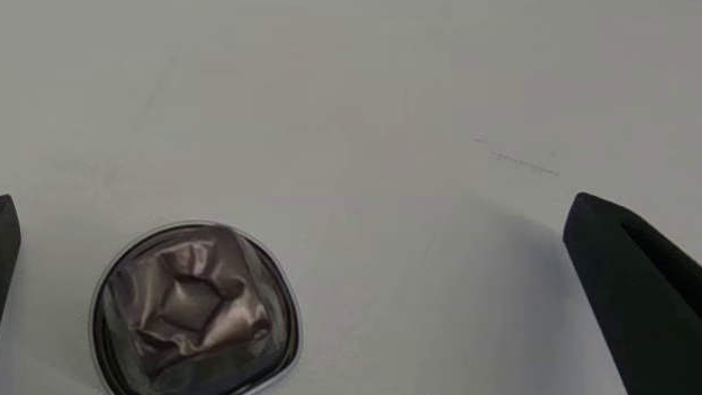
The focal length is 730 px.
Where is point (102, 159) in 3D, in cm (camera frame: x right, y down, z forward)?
(-4.6, -0.7, 13.1)

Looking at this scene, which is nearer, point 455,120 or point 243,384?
point 243,384

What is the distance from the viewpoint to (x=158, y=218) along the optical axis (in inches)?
5.09

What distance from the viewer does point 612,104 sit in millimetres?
156

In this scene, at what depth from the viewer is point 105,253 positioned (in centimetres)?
12.5

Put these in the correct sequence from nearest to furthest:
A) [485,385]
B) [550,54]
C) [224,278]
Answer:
[224,278] → [485,385] → [550,54]

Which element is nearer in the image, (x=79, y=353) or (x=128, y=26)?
(x=79, y=353)

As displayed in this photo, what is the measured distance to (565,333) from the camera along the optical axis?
0.137 metres

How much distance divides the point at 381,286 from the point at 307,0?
0.061 meters

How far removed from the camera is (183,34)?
0.143 metres

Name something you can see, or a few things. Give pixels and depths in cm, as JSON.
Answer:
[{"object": "coffee capsule", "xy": [194, 326], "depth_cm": 9.7}]

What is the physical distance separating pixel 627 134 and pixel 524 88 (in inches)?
0.87

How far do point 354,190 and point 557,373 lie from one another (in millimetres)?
49

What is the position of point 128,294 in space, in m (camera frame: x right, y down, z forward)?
(-0.031, 0.013, 0.097)

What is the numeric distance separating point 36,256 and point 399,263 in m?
0.066

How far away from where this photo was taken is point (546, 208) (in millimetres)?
145

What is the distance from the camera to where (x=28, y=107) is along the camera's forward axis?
13.2cm

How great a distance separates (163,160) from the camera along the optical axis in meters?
0.133
